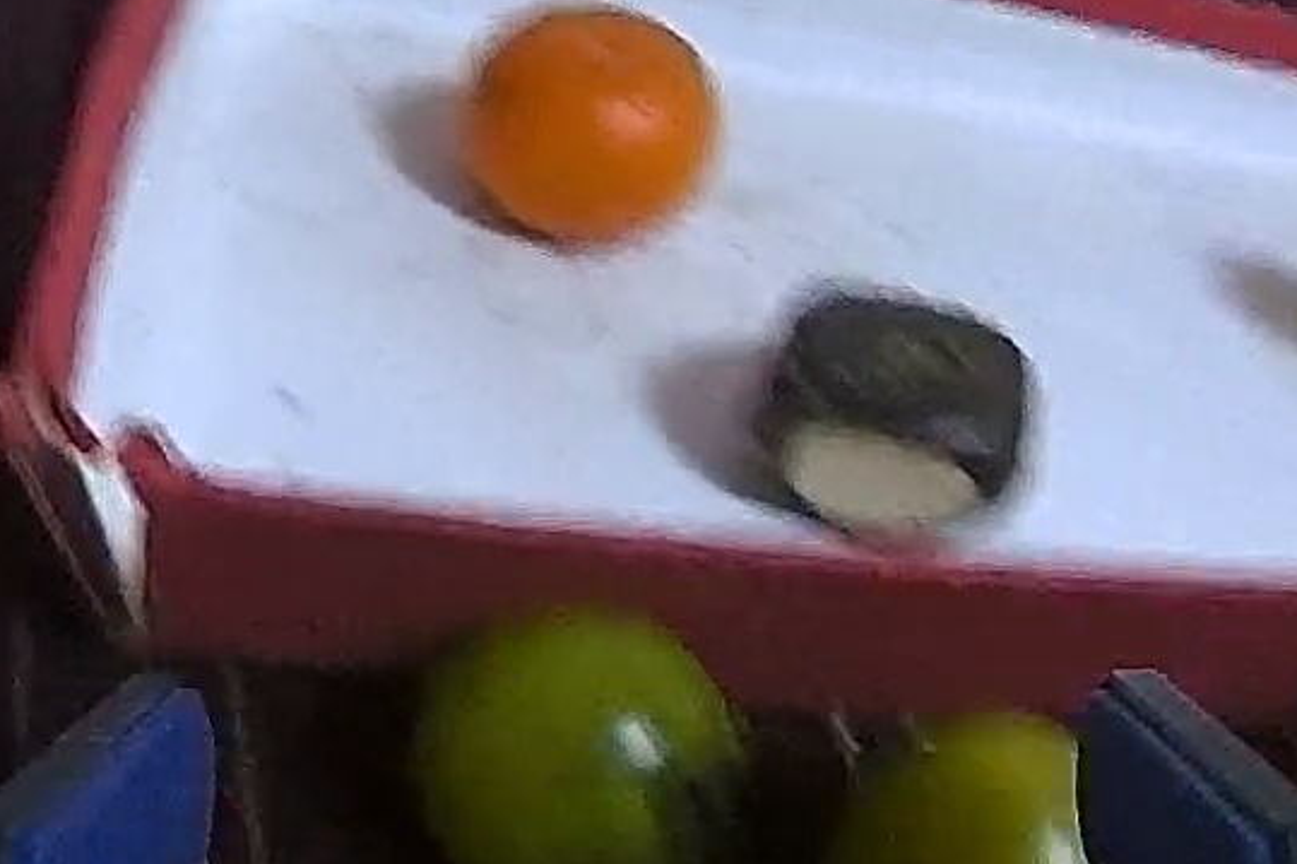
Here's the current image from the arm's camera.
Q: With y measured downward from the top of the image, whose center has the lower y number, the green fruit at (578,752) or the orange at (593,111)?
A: the orange
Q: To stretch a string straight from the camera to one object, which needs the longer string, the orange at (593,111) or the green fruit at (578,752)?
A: the orange
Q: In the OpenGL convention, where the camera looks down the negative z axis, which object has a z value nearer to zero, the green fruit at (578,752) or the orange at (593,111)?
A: the green fruit
